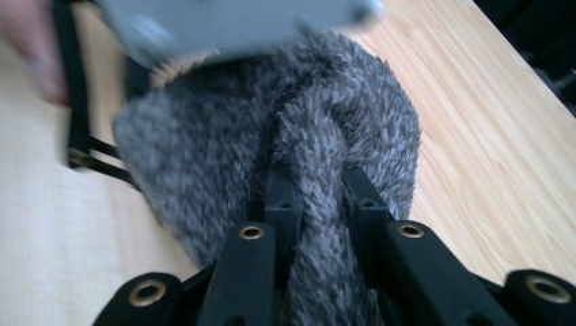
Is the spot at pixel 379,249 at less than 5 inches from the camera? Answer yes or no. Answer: Yes.
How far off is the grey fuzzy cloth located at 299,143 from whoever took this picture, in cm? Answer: 8.8 centimeters.
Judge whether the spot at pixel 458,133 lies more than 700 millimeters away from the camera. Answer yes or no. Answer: No.
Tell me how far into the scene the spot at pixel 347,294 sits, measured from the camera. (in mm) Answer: 71 millimeters.
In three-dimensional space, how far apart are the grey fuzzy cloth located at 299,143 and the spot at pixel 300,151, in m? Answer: 0.003 meters.
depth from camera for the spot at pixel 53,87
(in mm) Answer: 91 millimeters.
